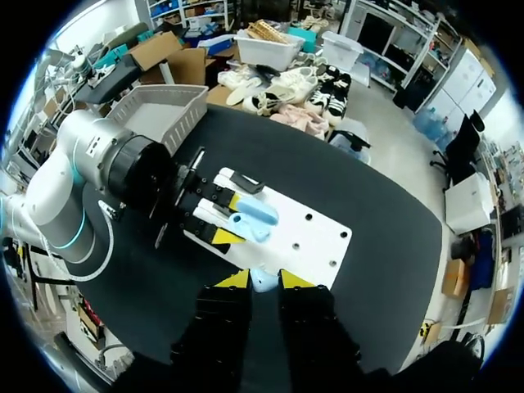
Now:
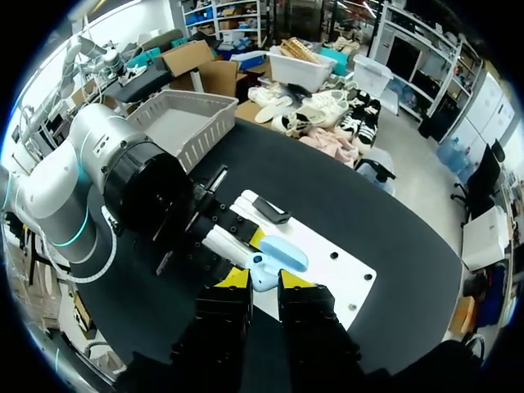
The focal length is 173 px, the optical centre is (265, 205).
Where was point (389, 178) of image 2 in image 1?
[364, 147]
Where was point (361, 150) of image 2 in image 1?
[331, 122]
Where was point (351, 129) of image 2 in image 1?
[321, 103]
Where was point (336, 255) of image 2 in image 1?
[310, 216]
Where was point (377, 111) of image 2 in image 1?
[347, 85]
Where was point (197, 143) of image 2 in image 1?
[175, 132]
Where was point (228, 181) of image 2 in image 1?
[206, 159]
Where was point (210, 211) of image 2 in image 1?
[194, 186]
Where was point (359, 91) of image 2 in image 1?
[328, 66]
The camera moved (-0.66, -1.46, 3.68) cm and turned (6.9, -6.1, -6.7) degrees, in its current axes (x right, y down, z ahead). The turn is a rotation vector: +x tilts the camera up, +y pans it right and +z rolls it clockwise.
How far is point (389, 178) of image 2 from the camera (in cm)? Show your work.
Same point in image 1: (364, 147)
Lens distortion: too large to triangulate
Estimated depth ≈ 101.9 cm
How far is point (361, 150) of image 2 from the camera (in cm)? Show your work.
Same point in image 1: (331, 122)
Lens distortion: too large to triangulate
Estimated depth ≈ 67.2 cm
